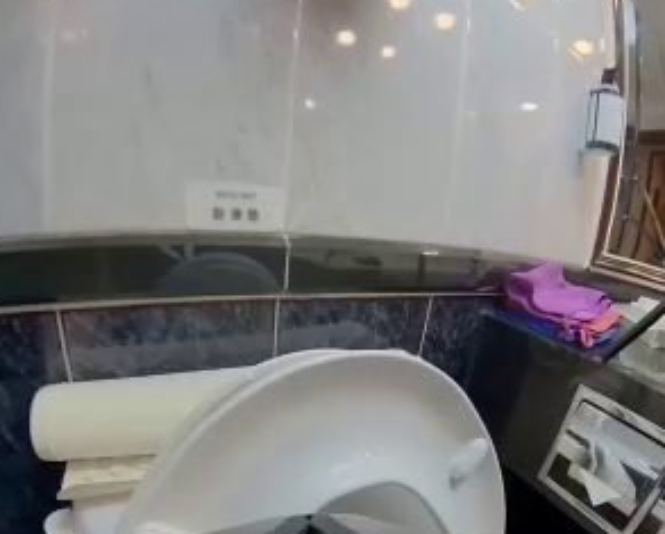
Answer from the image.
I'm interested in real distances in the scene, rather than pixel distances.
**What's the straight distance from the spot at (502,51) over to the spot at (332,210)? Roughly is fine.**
The distance is about 37 centimeters.

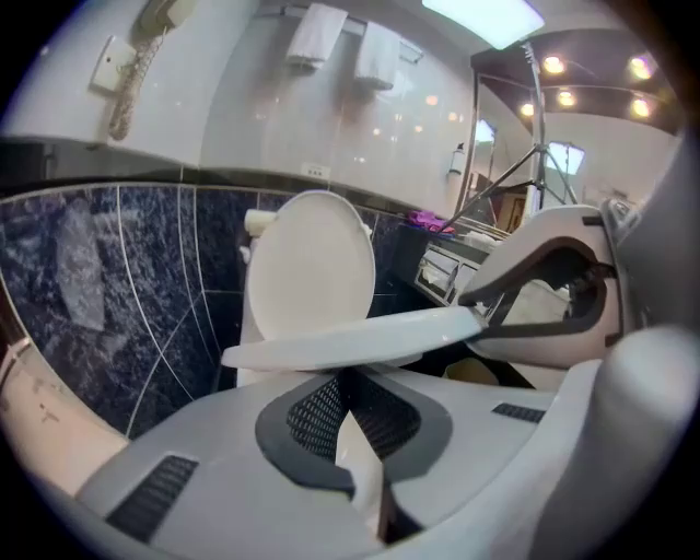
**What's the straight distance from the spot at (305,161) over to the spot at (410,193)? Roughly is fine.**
The distance is about 46 centimeters.

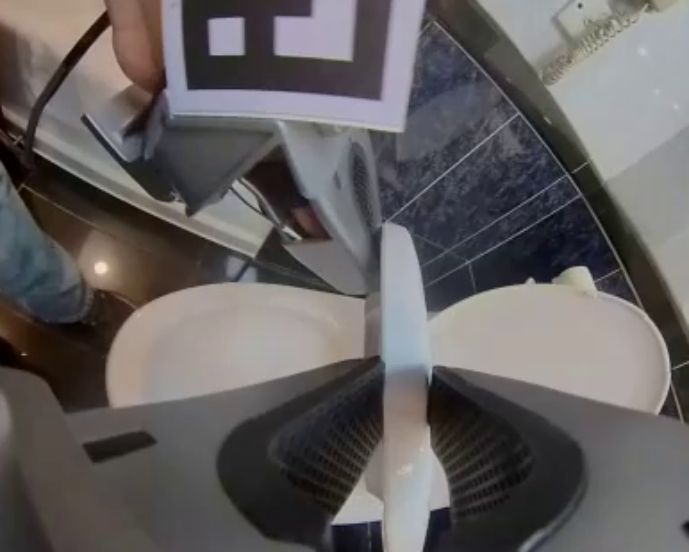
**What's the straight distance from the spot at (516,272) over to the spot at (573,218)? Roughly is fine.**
The distance is about 22 centimeters.

